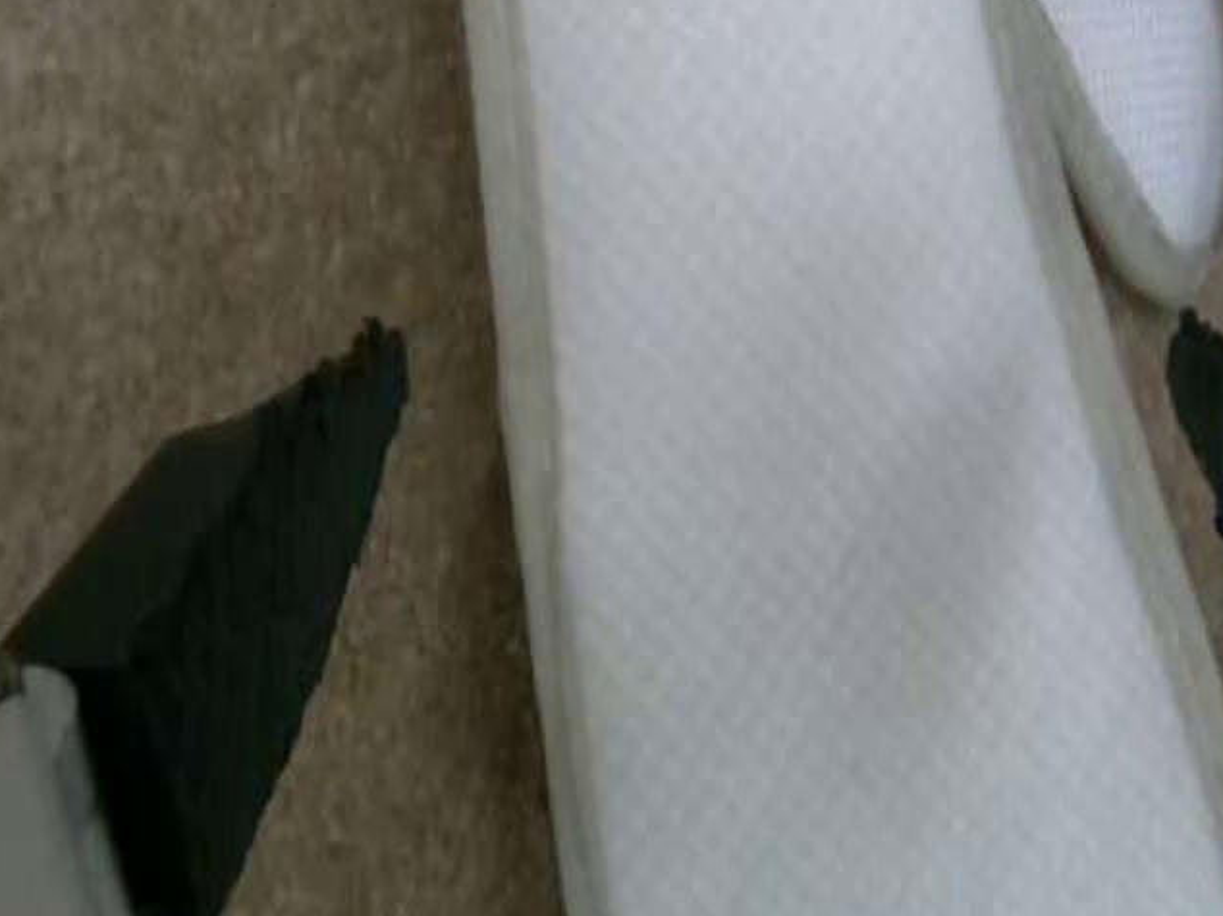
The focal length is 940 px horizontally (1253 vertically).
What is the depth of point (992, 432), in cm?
14.1
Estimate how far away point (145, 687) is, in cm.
6.9
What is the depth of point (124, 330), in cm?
13.5
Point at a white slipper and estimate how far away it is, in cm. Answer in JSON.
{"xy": [880, 687], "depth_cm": 13.5}
